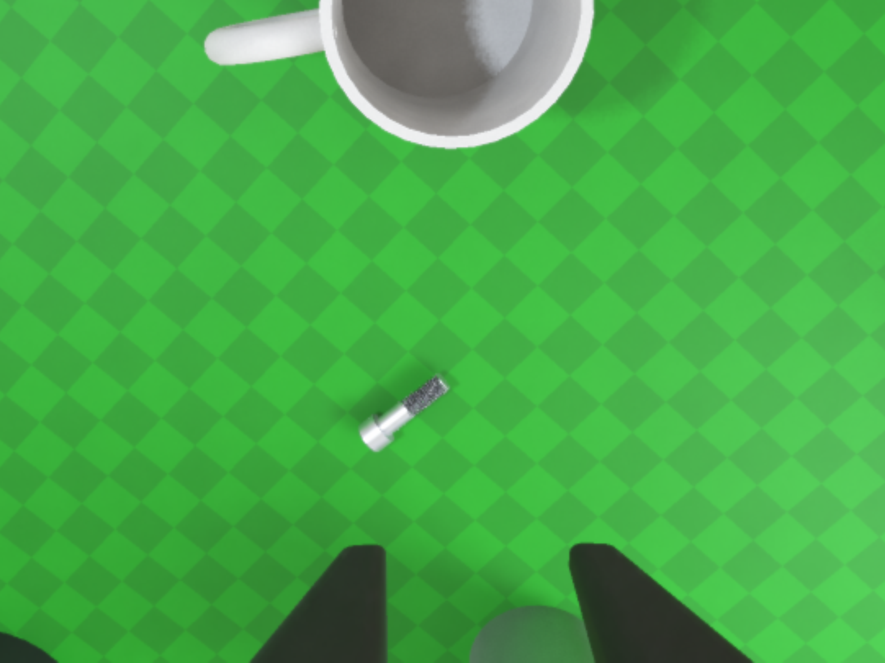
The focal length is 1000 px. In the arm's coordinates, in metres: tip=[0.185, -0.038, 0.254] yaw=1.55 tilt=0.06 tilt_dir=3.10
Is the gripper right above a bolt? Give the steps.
Bolt: at (399, 413)
Spot straight below the gripper: (410, 164)
Offset right in the image ≈ -0.005 m
Offset up in the image ≈ -0.091 m
Image right, in the arm's axes = (cos(yaw), sin(yaw)) = (cos(1.55), sin(1.55)) = (0.021, 1.000)
Image up, in the arm's axes = (-sin(yaw), cos(yaw)) = (-1.000, 0.021)
Move = offset right * image right + offset up * image up = -0.005 * (0.021, 1.000) + (-0.091) * (-1.000, 0.021) = (0.091, -0.007) m
Target = tip + move = (0.185, -0.038) + (0.091, -0.007) = (0.276, -0.045) m
Distance to move = sqrt(0.091^2 + (-0.007)^2) = 0.091 m
Lined up (within 0.02 m)? 0.091 >= 0.02, so no
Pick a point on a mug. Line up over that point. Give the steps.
Mug: at (442, 10)
Spot straight below the gripper: (410, 164)
Offset right in the image ≈ 0.011 m
Offset up in the image ≈ 0.052 m
Image right, in the arm's axes = (cos(yaw), sin(yaw)) = (cos(1.55), sin(1.55)) = (0.021, 1.000)
Image up, in the arm's axes = (-sin(yaw), cos(yaw)) = (-1.000, 0.021)
Move = offset right * image right + offset up * image up = 0.011 * (0.021, 1.000) + 0.052 * (-1.000, 0.021) = (-0.052, 0.012) m
Target = tip + move = (0.185, -0.038) + (-0.052, 0.012) = (0.133, -0.026) m
Distance to move = sqrt((-0.052)^2 + 0.012^2) = 0.053 m
Lined up before moving (within 0.02 m)? 0.053 >= 0.02, so no
